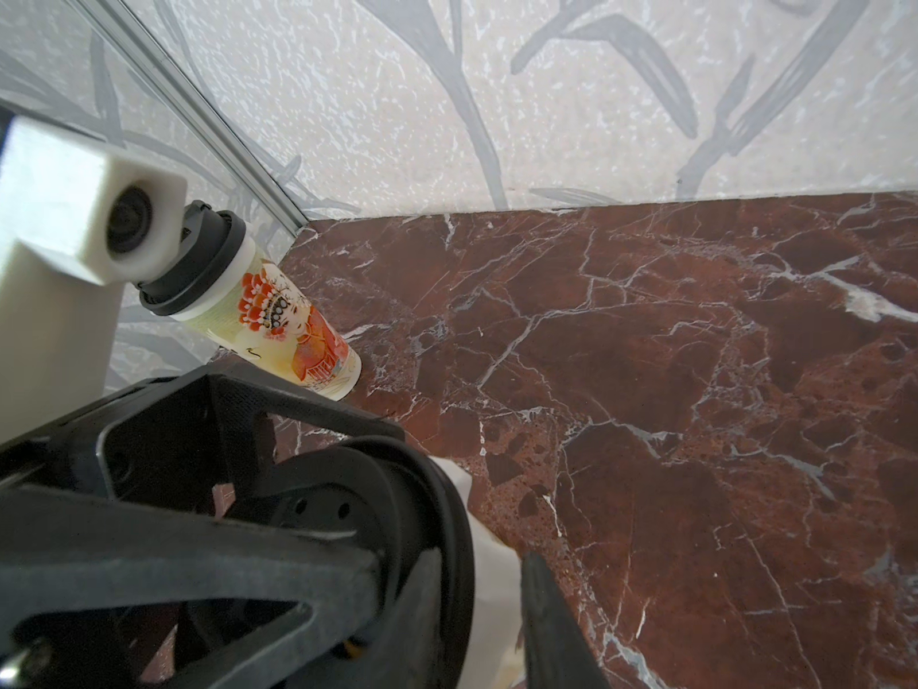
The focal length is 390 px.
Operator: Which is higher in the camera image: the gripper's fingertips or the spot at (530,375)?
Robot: the spot at (530,375)
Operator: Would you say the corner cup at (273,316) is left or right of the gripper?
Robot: left
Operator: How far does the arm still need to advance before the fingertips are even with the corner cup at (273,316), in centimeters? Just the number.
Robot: 22.6
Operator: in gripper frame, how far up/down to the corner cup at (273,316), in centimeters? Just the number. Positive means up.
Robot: -3.0
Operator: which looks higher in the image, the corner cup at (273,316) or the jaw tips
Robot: the corner cup at (273,316)
